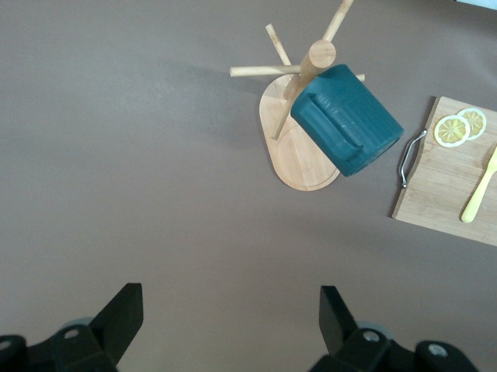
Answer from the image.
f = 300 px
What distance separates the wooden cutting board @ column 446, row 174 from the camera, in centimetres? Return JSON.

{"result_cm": 55.8}

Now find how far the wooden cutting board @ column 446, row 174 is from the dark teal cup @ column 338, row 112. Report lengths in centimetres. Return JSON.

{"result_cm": 38.9}

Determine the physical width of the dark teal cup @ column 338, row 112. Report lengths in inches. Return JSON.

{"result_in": 3.9}

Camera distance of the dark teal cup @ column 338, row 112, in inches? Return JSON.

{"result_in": 11.5}

